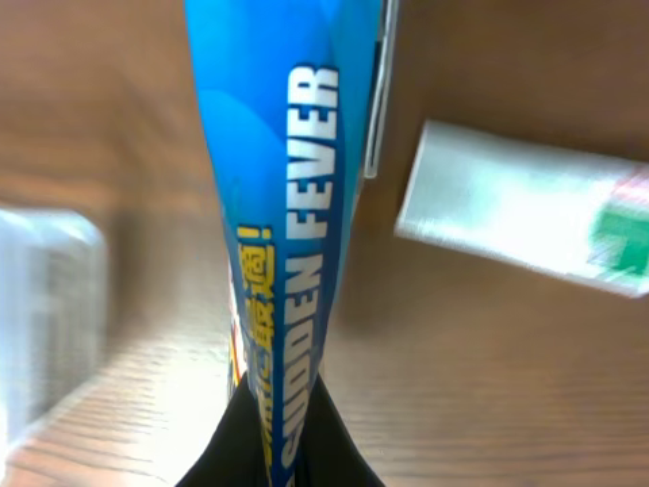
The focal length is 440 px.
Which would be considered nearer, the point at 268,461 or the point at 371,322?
the point at 268,461

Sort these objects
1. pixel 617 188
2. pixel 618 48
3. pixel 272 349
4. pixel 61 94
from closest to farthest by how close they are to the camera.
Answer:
pixel 272 349 < pixel 617 188 < pixel 618 48 < pixel 61 94

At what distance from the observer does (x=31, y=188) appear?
262mm

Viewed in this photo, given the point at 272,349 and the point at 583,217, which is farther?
the point at 583,217

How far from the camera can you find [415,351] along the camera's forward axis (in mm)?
254

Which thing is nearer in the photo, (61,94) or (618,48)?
(618,48)

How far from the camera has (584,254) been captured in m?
0.22

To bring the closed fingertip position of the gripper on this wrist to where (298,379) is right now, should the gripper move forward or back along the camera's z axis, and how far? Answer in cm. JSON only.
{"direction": "back", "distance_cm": 2.8}

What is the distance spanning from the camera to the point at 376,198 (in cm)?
24.8

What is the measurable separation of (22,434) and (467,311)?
300 millimetres

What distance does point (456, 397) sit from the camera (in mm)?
254

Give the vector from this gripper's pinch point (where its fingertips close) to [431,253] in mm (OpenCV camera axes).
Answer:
(68, -29, 154)

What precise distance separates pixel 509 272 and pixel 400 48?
0.442ft

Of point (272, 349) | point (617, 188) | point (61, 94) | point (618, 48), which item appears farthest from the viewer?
point (61, 94)

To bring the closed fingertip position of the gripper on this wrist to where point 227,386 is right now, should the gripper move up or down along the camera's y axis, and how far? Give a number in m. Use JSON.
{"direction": "down", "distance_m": 0.053}

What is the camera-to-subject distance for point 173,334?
263 millimetres

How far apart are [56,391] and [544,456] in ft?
0.98

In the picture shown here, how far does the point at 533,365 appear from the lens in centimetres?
25.0

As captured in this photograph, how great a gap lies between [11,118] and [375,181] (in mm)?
232

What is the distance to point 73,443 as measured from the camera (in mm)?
275

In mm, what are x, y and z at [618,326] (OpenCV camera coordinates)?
(154, 44, 245)

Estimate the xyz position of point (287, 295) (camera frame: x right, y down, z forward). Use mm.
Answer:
(-6, 8, 63)

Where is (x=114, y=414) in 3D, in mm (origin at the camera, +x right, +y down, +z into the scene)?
(-136, 111, 271)

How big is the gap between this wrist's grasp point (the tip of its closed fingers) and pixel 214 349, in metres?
0.18

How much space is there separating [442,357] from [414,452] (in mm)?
59

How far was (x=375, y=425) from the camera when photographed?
25.9cm

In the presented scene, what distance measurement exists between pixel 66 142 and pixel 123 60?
6.2cm
